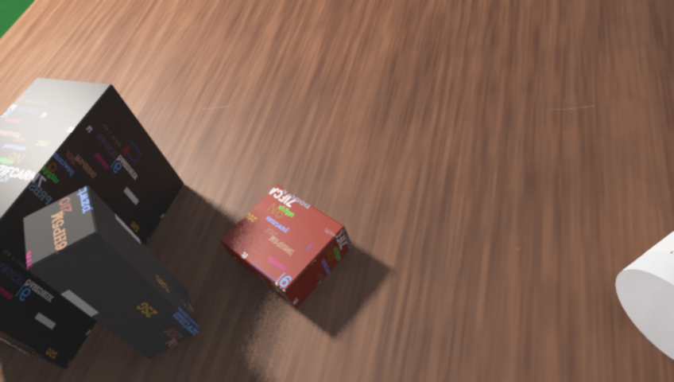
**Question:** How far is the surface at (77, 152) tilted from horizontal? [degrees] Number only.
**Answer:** 90

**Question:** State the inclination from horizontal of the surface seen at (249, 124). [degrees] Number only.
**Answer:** 0

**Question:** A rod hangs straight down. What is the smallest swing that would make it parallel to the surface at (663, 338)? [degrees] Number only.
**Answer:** 0

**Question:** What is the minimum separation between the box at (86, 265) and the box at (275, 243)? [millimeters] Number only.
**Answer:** 37

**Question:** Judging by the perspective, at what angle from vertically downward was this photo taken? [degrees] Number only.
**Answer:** 40

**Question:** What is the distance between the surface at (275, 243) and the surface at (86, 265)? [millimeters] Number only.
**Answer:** 113

